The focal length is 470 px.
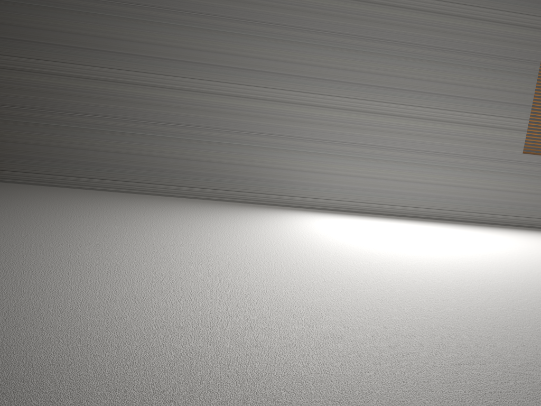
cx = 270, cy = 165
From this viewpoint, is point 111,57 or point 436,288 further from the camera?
point 111,57

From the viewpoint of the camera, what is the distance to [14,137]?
3564mm

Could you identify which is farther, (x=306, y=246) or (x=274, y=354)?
(x=306, y=246)

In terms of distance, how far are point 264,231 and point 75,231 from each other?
3.84ft

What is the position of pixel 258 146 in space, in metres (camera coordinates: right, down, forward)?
(-0.10, -0.15, 3.82)

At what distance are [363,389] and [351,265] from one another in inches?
46.9

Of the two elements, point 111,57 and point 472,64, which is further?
point 472,64

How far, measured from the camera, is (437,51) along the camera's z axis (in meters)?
3.89

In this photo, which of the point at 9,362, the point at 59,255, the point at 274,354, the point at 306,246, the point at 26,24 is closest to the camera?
the point at 9,362

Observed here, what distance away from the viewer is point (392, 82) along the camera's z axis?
388 centimetres

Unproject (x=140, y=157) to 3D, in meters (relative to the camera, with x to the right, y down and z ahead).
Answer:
(-1.04, -0.06, 3.71)

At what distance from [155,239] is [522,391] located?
192cm

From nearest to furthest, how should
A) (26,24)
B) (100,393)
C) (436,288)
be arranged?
(100,393) → (436,288) → (26,24)

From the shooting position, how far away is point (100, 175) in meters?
3.69

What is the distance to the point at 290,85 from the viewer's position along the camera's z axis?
378 centimetres

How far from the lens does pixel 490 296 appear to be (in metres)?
2.45

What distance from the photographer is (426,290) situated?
2427 millimetres

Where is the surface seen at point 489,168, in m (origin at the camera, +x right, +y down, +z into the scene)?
(1.93, 0.03, 4.12)

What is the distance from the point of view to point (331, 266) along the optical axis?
2.61m

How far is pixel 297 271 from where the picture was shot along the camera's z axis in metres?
2.47

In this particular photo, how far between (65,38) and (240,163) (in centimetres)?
162

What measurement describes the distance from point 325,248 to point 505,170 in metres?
2.17

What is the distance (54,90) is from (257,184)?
173 centimetres
